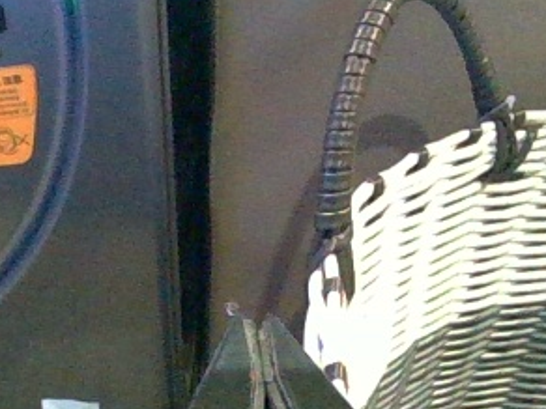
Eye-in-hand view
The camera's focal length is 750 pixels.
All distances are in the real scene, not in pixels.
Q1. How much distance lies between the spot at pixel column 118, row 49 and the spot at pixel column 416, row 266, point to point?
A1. 18.2 centimetres or so.

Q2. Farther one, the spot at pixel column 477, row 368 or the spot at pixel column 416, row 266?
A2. The spot at pixel column 477, row 368, it's more distant.

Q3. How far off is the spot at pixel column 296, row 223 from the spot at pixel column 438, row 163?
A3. Somewhere around 13.4 centimetres.

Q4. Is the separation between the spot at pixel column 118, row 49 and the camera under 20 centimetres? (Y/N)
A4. N

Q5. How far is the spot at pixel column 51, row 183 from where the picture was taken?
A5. It's 42.1 centimetres away.

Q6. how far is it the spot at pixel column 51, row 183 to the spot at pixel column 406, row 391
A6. approx 23.9 centimetres

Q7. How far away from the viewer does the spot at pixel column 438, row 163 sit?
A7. 34.2 centimetres.

